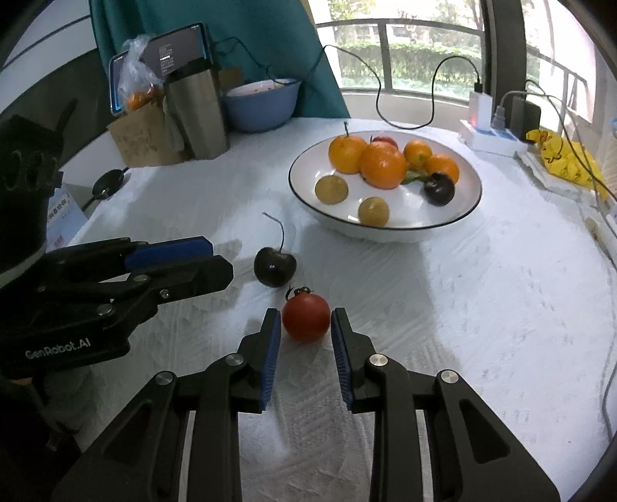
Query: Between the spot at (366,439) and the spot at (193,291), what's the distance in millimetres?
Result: 113 millimeters
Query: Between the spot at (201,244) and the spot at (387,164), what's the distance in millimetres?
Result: 155 millimeters
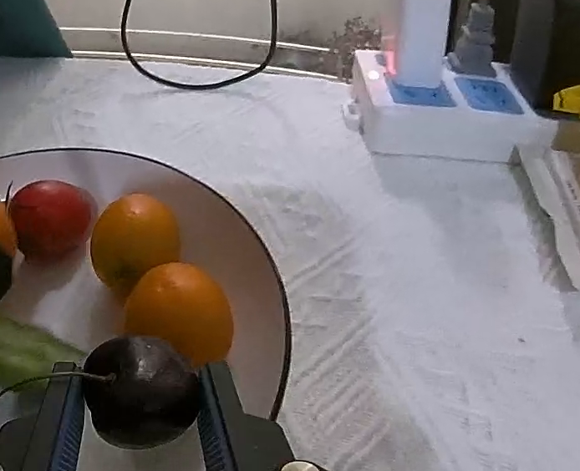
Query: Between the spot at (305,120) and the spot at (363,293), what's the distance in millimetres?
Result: 119 millimeters
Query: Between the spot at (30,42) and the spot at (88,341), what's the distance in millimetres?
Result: 256 millimeters
